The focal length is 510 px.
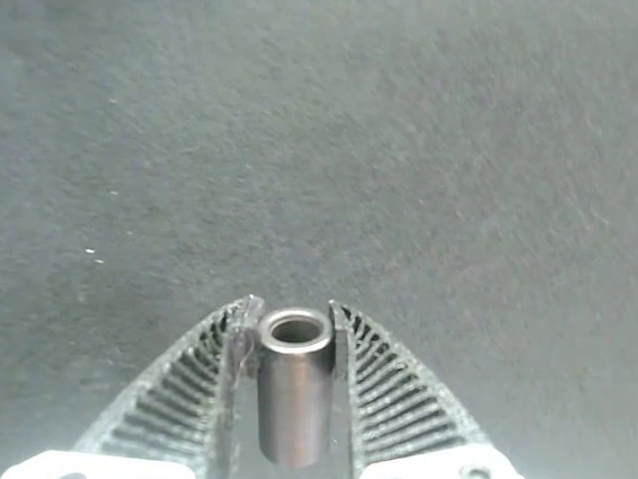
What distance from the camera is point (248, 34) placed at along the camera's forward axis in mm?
220

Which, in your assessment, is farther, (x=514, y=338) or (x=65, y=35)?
(x=514, y=338)

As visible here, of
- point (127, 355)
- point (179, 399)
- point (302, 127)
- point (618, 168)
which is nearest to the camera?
point (179, 399)

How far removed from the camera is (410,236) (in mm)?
231

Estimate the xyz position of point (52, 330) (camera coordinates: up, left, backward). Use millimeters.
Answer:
(-28, 83, -158)

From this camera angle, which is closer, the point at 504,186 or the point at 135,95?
the point at 135,95

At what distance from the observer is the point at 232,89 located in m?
0.209

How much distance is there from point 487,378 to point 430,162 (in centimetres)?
10.2

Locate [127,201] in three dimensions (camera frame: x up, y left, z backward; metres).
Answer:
(0.013, 0.067, -0.178)

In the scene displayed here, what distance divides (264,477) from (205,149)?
0.395ft

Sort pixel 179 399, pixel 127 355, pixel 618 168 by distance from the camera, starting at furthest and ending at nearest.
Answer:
pixel 618 168 > pixel 127 355 > pixel 179 399

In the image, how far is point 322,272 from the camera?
20.6cm

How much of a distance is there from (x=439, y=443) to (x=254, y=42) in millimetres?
186

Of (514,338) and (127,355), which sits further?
(514,338)

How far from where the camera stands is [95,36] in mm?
187

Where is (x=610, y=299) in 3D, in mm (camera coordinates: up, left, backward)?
(-33, -161, -288)

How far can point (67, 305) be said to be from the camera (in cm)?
16.1

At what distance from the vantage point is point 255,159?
20.5 cm

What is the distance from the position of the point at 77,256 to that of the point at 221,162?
6.3cm

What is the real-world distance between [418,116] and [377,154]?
0.037 metres

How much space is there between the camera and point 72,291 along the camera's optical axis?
16.3 centimetres

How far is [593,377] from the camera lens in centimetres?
26.6

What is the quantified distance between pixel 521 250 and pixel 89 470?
23.4 cm
